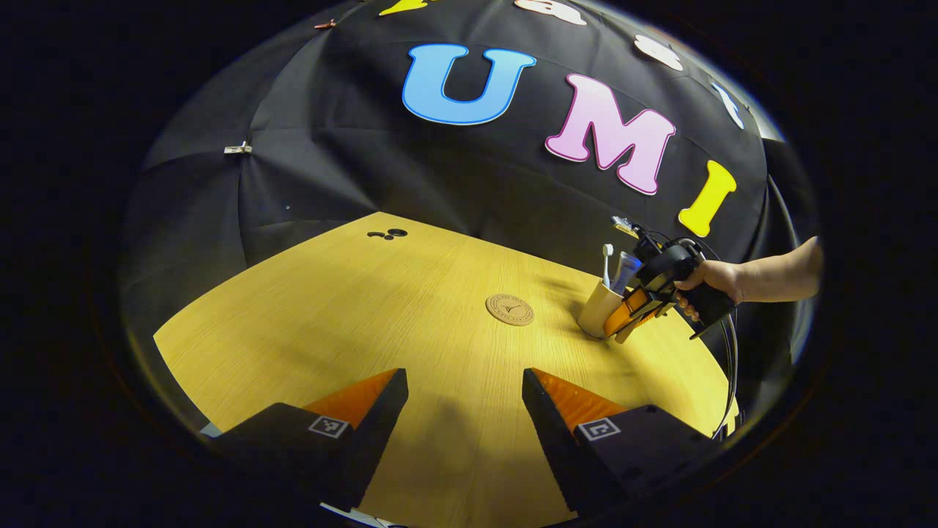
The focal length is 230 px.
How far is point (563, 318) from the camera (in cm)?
41.0
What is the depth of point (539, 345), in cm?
32.5
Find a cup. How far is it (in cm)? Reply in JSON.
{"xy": [600, 311], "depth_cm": 36.4}
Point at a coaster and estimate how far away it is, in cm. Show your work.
Position in the image: (509, 309)
Opposite edges: (487, 298), (532, 321)
Apparent size = √((532 − 487)² + (321 − 298)²) = 51 px
Real size ≈ 9.0 cm
Depth = focal length × real size / apparent size = 230 × 9.0 / 51 = 40.6 cm
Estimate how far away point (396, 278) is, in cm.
39.8
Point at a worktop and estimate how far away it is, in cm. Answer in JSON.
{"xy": [381, 314], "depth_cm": 30.1}
